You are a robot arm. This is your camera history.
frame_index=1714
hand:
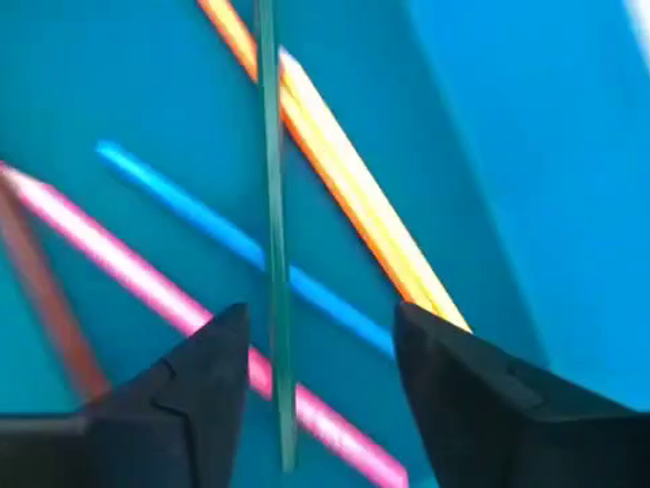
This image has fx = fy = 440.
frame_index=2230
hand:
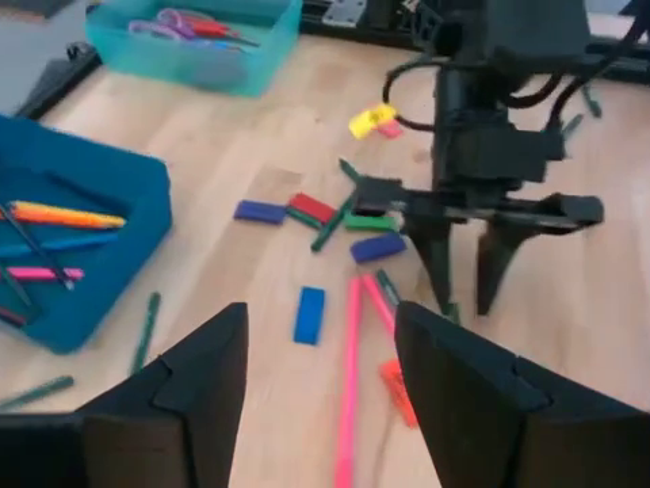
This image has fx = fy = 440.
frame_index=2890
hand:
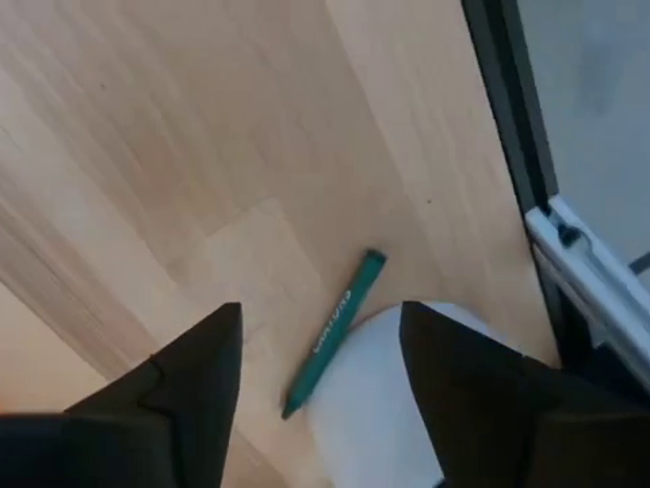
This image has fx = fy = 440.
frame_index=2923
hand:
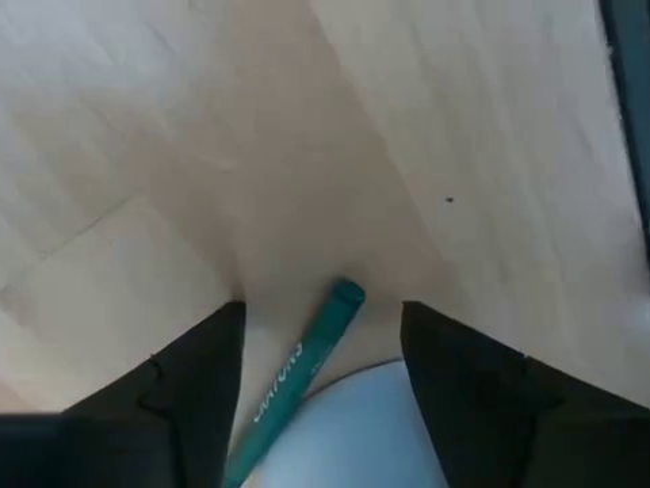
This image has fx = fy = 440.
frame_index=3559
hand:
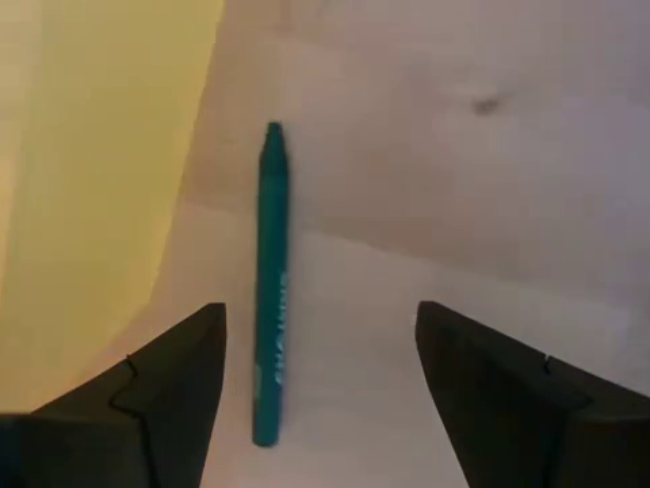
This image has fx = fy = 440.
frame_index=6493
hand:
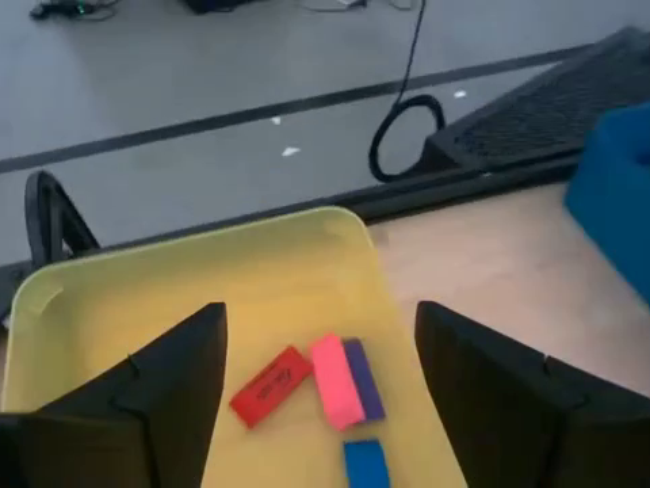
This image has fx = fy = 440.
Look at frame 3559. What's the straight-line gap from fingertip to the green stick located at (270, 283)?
1.9 cm
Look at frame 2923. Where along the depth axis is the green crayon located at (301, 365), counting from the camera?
10.9 cm
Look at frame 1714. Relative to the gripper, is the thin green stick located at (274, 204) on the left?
Yep
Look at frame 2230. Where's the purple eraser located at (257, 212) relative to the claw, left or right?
Left
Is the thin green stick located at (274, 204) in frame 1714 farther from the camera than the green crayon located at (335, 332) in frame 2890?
Nope
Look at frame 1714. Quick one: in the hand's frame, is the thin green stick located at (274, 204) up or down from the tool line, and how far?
Up by 2.0 cm
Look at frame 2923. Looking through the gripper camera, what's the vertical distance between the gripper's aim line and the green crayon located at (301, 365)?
Down by 0.9 cm
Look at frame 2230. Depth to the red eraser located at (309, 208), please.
44.1 cm
